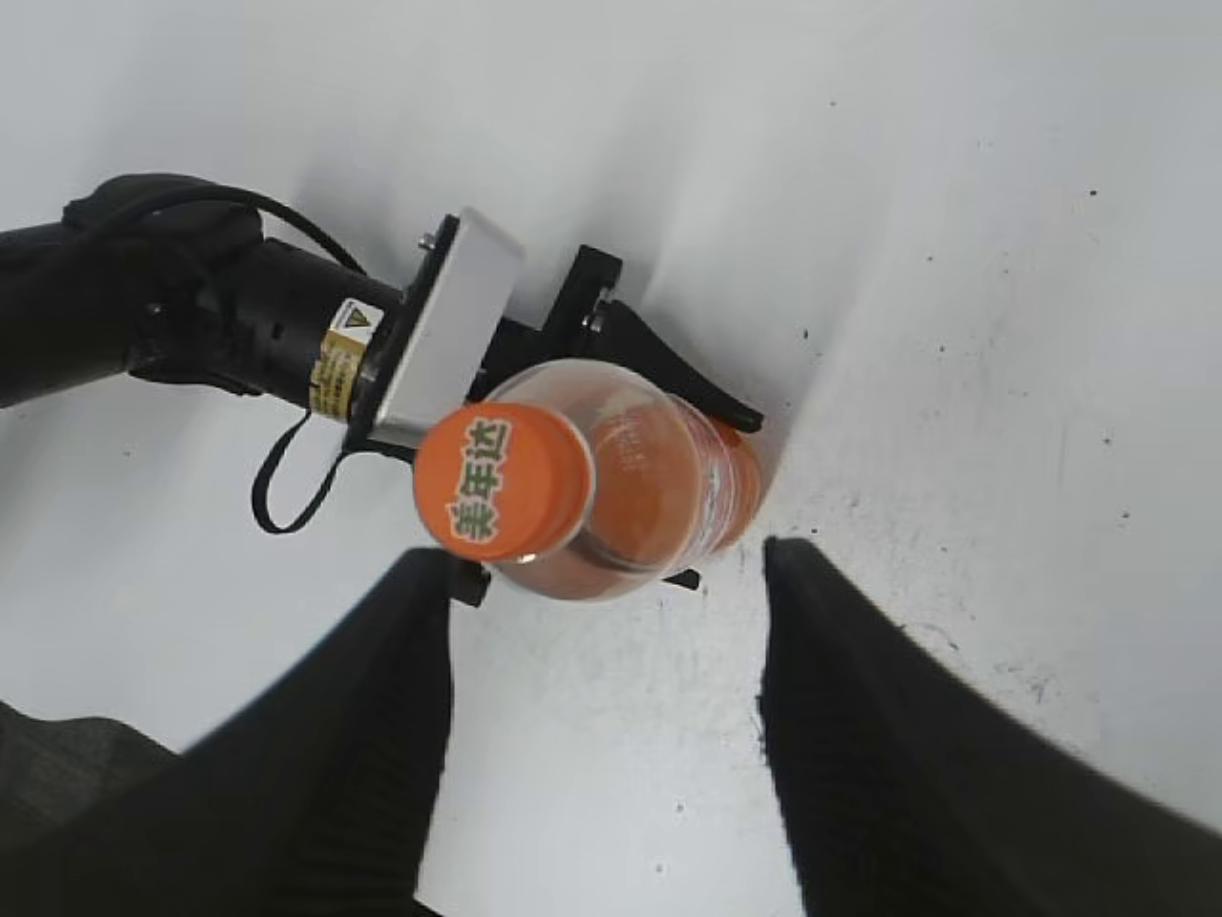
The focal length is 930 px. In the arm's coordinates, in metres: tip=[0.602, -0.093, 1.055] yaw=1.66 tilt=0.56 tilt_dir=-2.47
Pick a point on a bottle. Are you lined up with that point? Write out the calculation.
Bottle: at (583, 482)
Going straight down, the gripper lands at: (813, 504)
Error right in the image ≈ -0.021 m
Error up in the image ≈ 0.016 m
Image right, in the arm's axes = (cos(yaw), sin(yaw)) = (cos(1.66), sin(1.66)) = (-0.089, 0.996)
Image up, in the arm's axes = (-sin(yaw), cos(yaw)) = (-0.996, -0.089)
Move = error right × image right + error up × image up = -0.021 × (-0.089, 0.996) + 0.016 × (-0.996, -0.089) = (-0.014, -0.022) m
New position = tip + move = (0.602, -0.093) + (-0.014, -0.022) = (0.588, -0.115) m
Distance to move = √((-0.014)² + (-0.022)²) = 0.026 m
Lined up (within 0.02 m)? 0.026 ≥ 0.02, so no
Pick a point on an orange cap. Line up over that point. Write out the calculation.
Orange cap: at (503, 469)
Going straight down, the gripper lands at: (813, 504)
Error right in the image ≈ -0.029 m
Error up in the image ≈ 0.019 m
Image right, in the arm's axes = (cos(yaw), sin(yaw)) = (cos(1.66), sin(1.66)) = (-0.089, 0.996)
Image up, in the arm's axes = (-sin(yaw), cos(yaw)) = (-0.996, -0.089)
Move = error right × image right + error up × image up = -0.029 × (-0.089, 0.996) + 0.019 × (-0.996, -0.089) = (-0.016, -0.031) m
New position = tip + move = (0.602, -0.093) + (-0.016, -0.031) = (0.586, -0.124) m
Distance to move = √((-0.016)² + (-0.031)²) = 0.035 m
Lined up already (within 0.02 m)? 0.035 ≥ 0.02, so no
